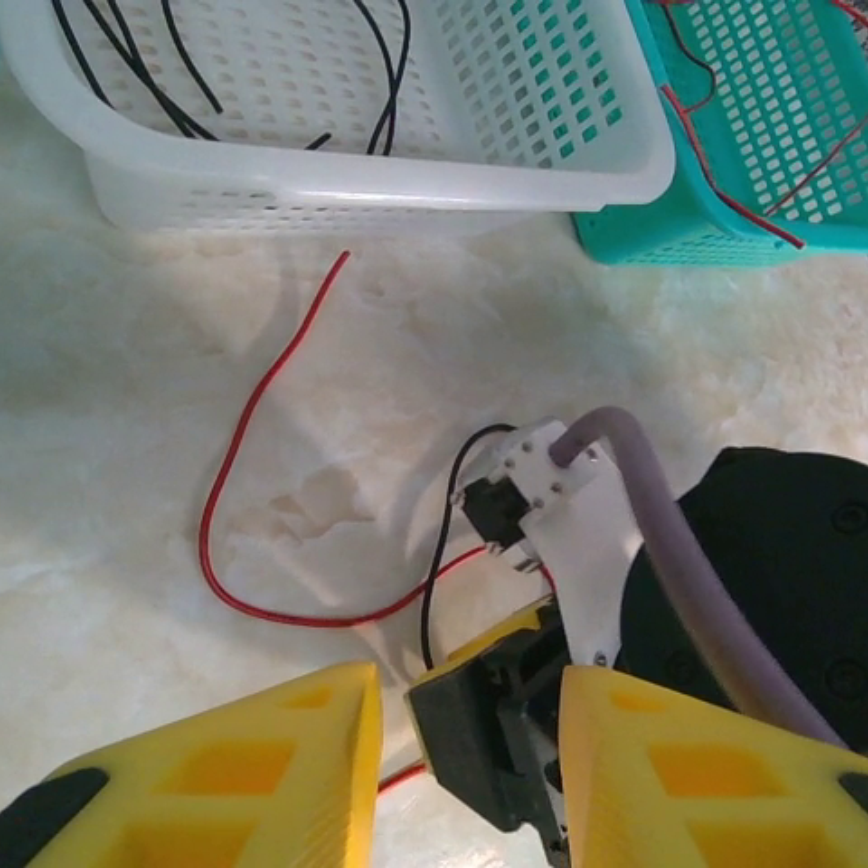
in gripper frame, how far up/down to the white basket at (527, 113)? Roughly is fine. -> 63mm up
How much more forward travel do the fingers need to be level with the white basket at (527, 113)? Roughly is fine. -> Around 332mm
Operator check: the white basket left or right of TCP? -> Right
